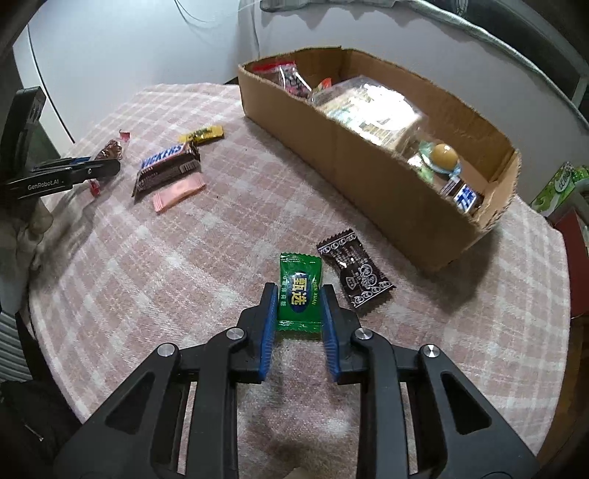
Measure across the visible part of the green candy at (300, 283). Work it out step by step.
Real span ≈ 4.2 cm
Edges: (298, 331), (302, 254)
Apparent span = √((302 - 298)² + (331 - 254)²) = 77 px
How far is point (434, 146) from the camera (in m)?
0.190
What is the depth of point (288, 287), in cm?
11.6
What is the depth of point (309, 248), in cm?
14.9
